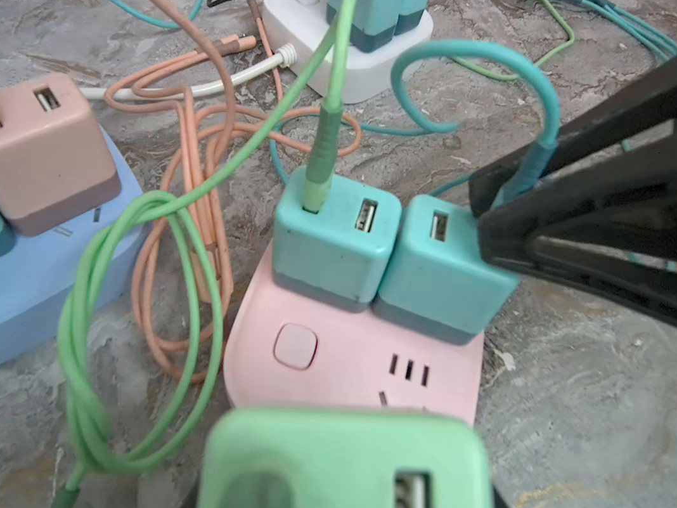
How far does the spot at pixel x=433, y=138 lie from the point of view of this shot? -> approximately 10.7 in
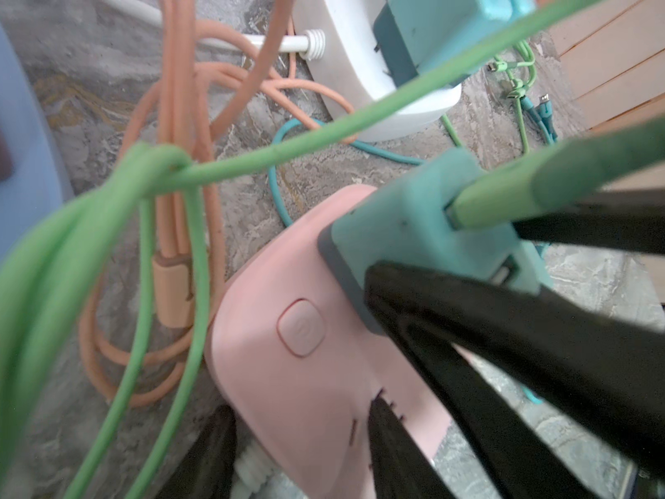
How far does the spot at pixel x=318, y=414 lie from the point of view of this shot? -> approximately 3.4 in
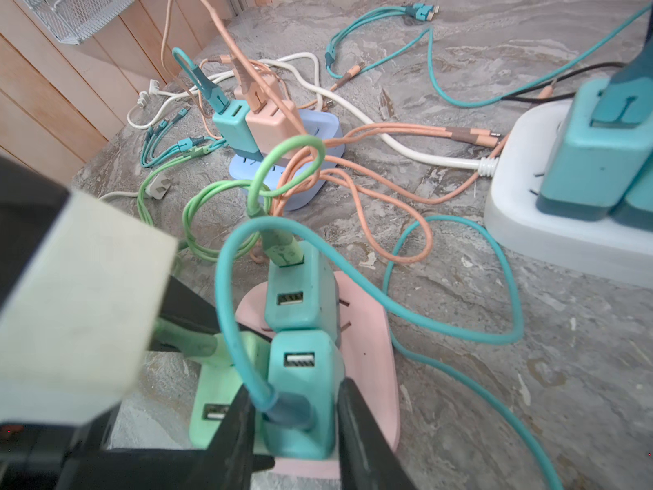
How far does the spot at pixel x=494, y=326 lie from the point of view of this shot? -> approximately 6.6 in
